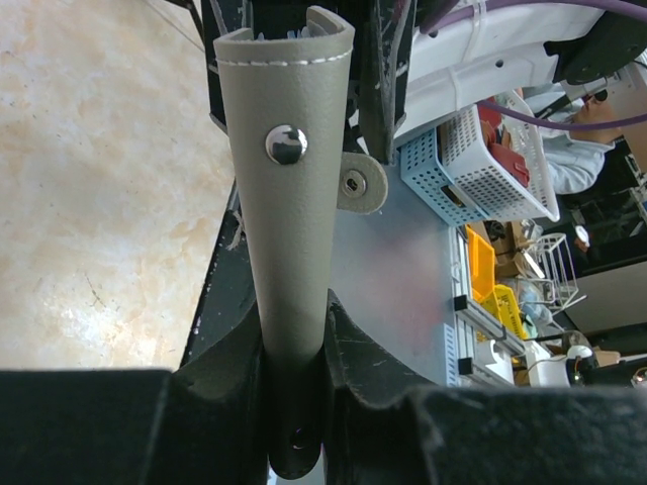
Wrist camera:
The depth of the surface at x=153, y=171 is 441 millimetres.
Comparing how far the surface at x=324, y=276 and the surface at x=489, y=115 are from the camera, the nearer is the surface at x=324, y=276.
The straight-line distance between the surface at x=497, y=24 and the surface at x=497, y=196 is 532 millimetres.
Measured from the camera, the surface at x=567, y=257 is 3736 millimetres away.
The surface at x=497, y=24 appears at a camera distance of 337 millimetres.
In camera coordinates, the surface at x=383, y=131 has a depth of 156 millimetres.
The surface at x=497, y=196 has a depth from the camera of 827 millimetres.
